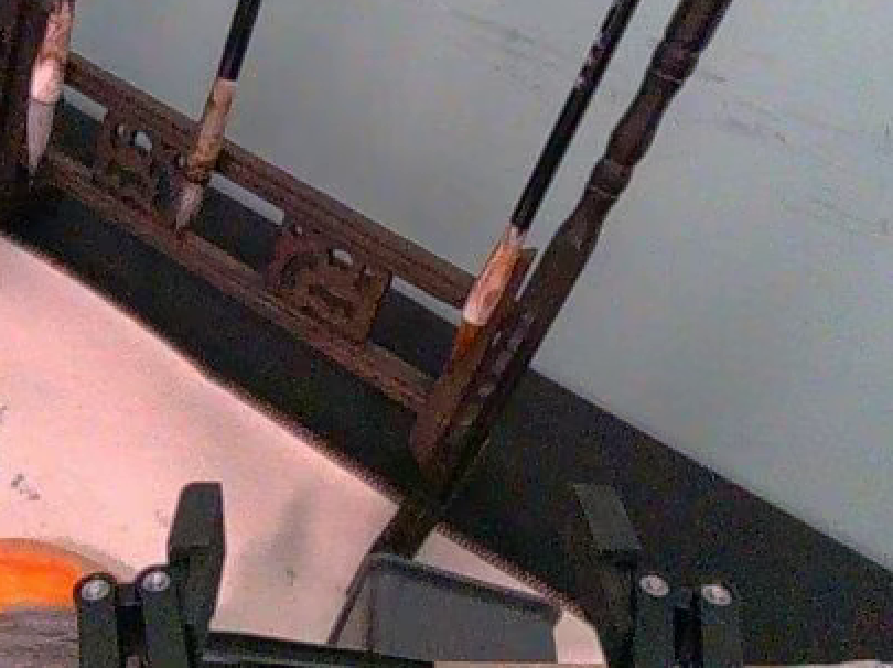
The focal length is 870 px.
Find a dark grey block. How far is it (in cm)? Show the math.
Position in the image: (453, 611)
Edges: (350, 599), (555, 629)
Size in the image = √((555 − 350)² + (629 − 599)²) = 207 px
Actual size ≈ 6.2 cm
Distance = focal length × actual size ÷ size in the image = 870 × 6.2 ÷ 207 = 26.1 cm
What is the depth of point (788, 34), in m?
0.389
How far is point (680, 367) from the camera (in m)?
0.454
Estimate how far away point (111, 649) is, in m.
0.124
